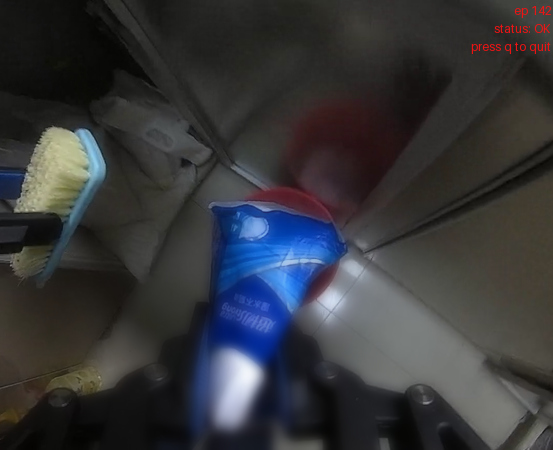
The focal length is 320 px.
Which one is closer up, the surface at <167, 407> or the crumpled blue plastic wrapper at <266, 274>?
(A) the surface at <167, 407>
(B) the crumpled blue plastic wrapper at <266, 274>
A

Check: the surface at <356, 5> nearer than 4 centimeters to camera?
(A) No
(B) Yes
A

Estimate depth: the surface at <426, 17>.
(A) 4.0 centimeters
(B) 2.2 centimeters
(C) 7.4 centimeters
C

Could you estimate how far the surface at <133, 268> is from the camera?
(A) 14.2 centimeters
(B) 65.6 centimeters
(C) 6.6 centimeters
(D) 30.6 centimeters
B

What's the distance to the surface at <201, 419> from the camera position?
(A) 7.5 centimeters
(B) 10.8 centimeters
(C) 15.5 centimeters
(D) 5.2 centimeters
A

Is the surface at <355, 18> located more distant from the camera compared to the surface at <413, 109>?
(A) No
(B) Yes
A

